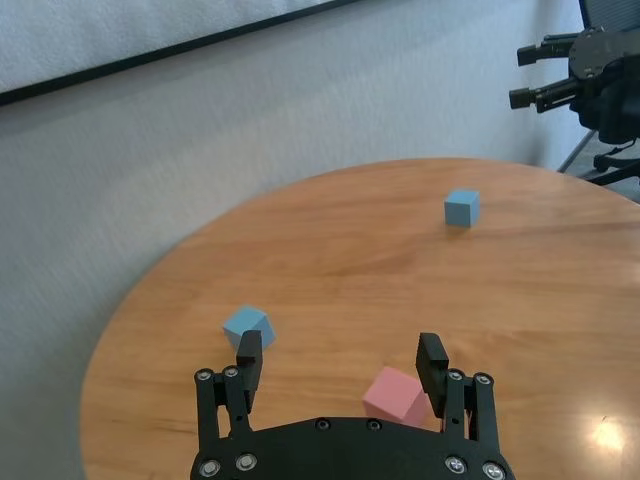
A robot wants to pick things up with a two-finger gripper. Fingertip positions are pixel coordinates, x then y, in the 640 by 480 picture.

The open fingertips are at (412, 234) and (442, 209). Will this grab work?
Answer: No

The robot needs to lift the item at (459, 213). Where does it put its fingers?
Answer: [[441, 211], [485, 217]]

